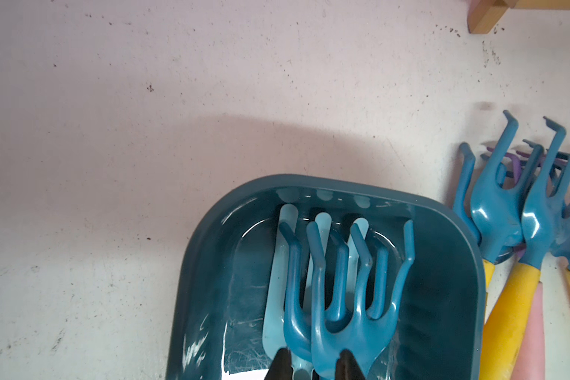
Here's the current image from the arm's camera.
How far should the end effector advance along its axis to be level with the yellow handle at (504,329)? Approximately 6.7 cm
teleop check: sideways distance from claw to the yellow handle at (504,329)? Right by 14.0 cm
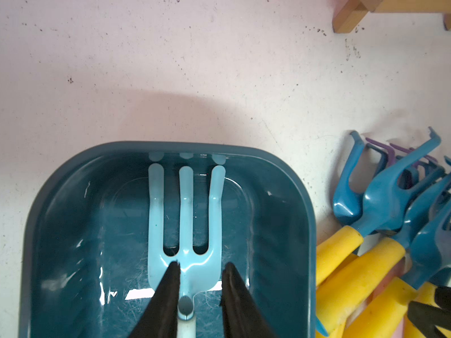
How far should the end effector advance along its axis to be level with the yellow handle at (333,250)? Approximately 5.8 cm
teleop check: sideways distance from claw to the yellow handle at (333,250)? Right by 12.1 cm
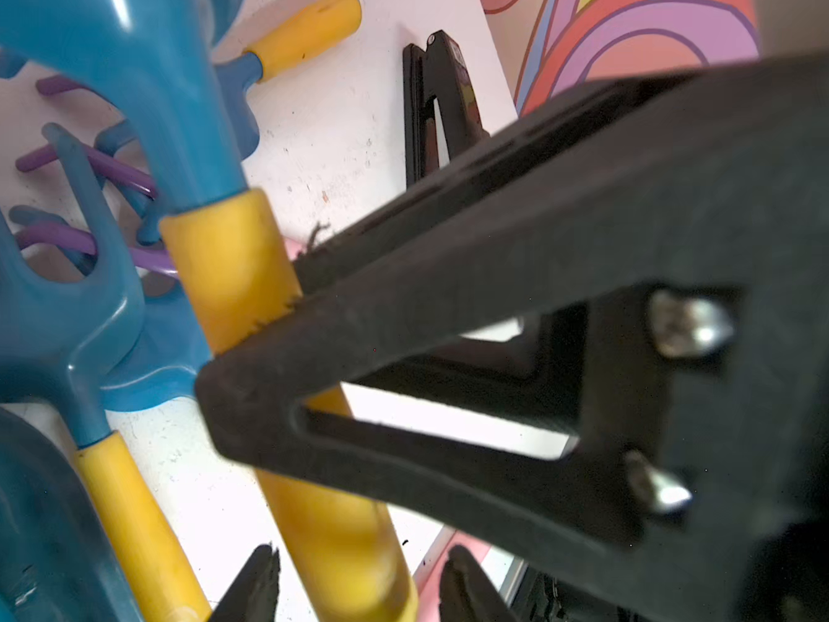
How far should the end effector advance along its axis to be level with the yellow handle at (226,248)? Approximately 0.8 cm
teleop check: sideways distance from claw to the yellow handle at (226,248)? Left by 2.3 cm
